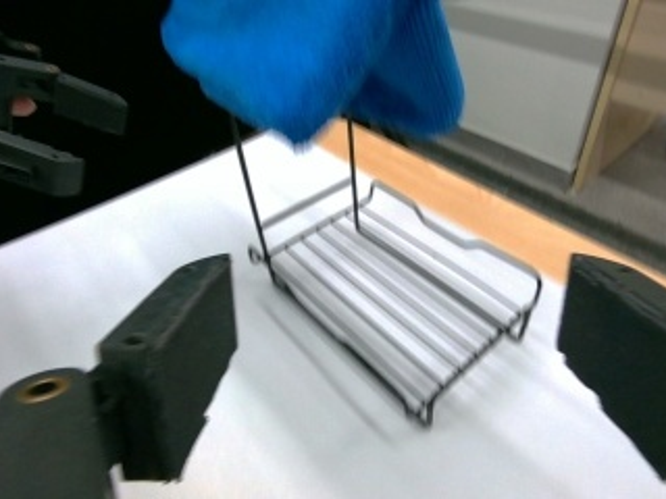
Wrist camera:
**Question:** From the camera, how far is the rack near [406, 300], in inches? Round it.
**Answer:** 16 inches

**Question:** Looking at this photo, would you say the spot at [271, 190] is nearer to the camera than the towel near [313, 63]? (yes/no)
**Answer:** no

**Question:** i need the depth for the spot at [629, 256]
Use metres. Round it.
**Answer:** 1.23 metres

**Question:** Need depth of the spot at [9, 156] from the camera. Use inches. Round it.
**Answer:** 9 inches

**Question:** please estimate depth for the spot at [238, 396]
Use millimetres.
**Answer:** 344 millimetres

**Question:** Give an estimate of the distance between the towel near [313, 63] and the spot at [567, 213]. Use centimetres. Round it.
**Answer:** 144 centimetres

